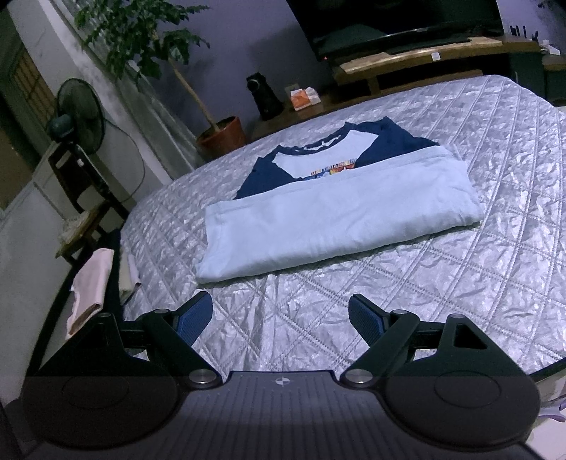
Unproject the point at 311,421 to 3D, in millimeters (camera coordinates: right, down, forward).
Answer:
(6, 36, 42)

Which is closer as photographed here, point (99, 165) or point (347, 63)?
point (347, 63)

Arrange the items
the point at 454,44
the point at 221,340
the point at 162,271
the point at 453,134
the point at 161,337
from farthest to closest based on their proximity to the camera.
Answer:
the point at 454,44
the point at 162,271
the point at 453,134
the point at 221,340
the point at 161,337

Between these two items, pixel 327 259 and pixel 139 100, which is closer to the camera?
pixel 327 259

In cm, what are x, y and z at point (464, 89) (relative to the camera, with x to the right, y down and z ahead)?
(41.4, -33.7, 41.4)

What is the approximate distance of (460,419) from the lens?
3.4 cm

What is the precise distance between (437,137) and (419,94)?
0.212 metres

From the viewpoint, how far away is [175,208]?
60.6cm

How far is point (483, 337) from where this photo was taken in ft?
0.201

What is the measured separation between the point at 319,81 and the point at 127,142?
1.015 meters

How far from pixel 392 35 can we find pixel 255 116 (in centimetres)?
83.2

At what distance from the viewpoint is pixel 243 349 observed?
0.841 ft

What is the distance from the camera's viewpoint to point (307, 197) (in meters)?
0.387

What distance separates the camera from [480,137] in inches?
11.95

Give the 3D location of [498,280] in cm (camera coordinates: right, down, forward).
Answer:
(20.1, 4.0, 17.8)

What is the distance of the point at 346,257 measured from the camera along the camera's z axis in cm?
28.4

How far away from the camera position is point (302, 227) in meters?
0.342

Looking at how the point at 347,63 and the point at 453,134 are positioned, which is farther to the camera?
the point at 347,63

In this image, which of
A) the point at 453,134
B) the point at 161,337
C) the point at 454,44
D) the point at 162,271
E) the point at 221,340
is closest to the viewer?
the point at 161,337

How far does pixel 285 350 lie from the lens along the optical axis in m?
0.238

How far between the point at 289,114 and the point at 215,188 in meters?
0.689

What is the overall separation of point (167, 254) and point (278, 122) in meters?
0.817

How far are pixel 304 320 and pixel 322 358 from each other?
0.155 feet
